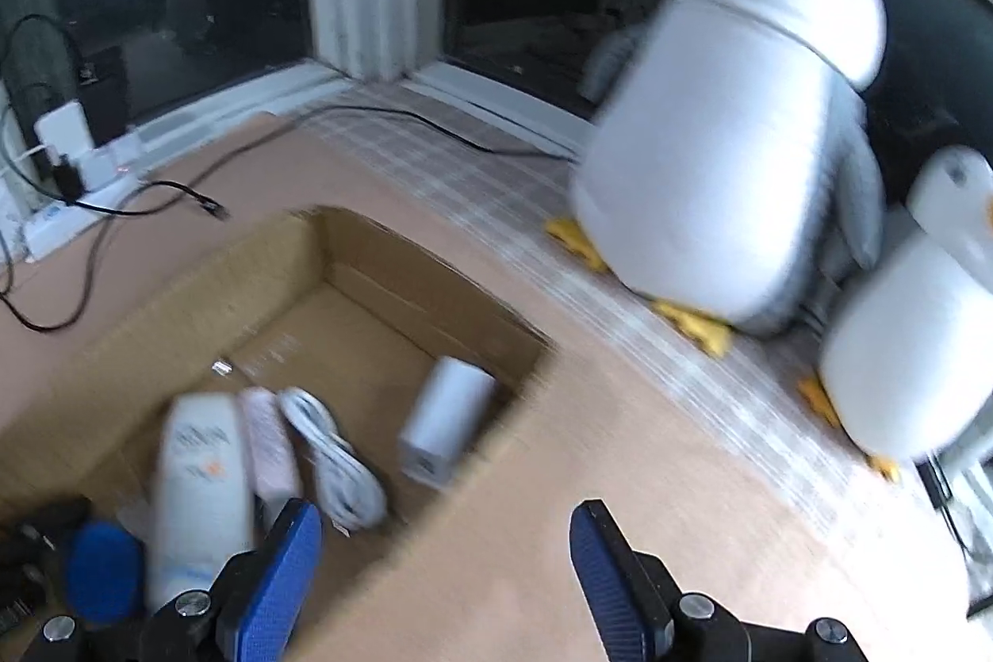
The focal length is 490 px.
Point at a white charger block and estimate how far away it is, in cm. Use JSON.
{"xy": [456, 393], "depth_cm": 21.0}
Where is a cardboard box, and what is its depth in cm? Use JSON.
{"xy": [320, 300], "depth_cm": 28.7}
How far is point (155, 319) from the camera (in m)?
0.21
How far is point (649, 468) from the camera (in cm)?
23.7
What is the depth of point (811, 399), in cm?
26.2
